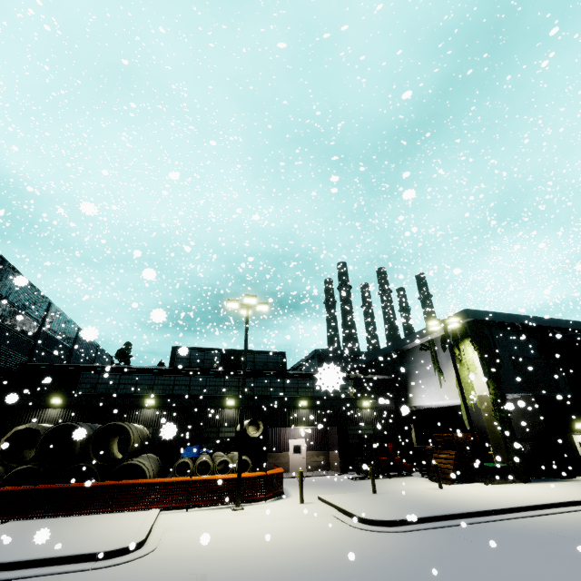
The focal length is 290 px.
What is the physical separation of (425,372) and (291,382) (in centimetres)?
1168

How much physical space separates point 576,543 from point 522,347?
16800 millimetres

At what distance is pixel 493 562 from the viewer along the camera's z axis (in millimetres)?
7504

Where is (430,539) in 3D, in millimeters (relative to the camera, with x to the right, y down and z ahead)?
(4425, 7861, 9164)

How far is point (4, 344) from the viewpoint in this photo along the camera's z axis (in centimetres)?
2295

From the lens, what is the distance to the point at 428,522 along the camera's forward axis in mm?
10570

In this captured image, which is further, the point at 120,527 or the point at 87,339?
the point at 120,527

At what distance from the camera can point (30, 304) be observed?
25.7 m

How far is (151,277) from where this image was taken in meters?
3.34

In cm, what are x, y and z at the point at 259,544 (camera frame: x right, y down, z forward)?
(-98, 793, 908)

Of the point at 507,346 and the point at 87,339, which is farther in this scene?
the point at 507,346

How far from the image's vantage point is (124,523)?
10.6 metres

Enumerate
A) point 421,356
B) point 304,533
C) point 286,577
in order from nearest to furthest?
point 286,577
point 304,533
point 421,356

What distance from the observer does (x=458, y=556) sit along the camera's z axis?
7926mm

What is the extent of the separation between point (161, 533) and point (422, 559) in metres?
8.42

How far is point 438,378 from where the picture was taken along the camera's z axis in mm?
23750

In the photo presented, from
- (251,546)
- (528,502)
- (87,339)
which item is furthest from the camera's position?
(528,502)

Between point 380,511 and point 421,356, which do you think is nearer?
point 380,511

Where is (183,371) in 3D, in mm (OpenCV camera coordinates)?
(-8577, 6533, 23359)

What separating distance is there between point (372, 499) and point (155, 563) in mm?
9655

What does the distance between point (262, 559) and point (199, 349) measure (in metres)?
21.0

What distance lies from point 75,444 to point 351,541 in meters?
17.3

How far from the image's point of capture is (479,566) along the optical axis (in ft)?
24.0
